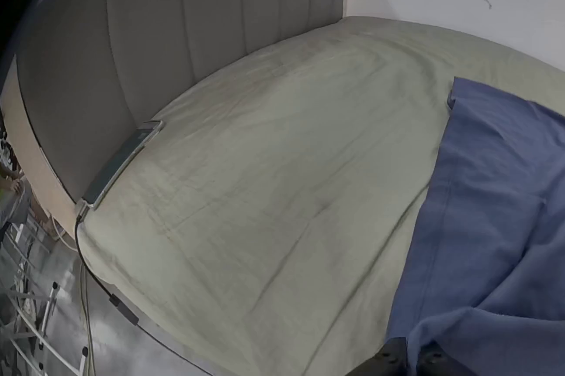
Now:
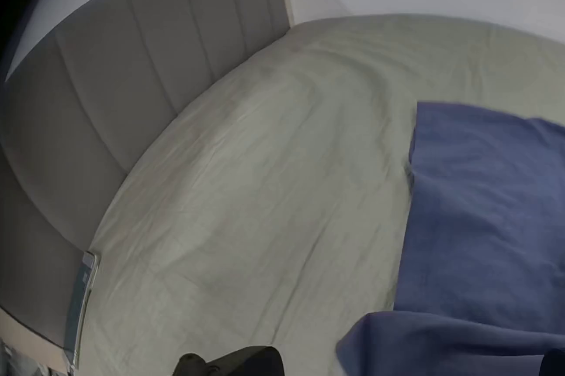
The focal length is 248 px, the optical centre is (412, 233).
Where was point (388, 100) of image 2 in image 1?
[433, 74]
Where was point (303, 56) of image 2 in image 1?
[363, 37]
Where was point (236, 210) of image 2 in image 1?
[325, 101]
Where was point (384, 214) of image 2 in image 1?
[432, 120]
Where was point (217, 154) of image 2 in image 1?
[303, 76]
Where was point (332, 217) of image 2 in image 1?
[399, 114]
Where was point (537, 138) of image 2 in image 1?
[531, 112]
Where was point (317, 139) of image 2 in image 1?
[385, 81]
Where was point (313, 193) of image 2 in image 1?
[385, 103]
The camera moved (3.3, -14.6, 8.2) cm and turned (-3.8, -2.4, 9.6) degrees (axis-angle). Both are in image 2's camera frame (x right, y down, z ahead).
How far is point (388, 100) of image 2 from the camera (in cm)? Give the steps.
In image 1: (433, 74)
Lens distortion: too large to triangulate
Depth ≈ 28.1 cm
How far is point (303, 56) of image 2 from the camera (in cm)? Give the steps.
In image 1: (363, 37)
Lens distortion: too large to triangulate
Depth ≈ 39.4 cm
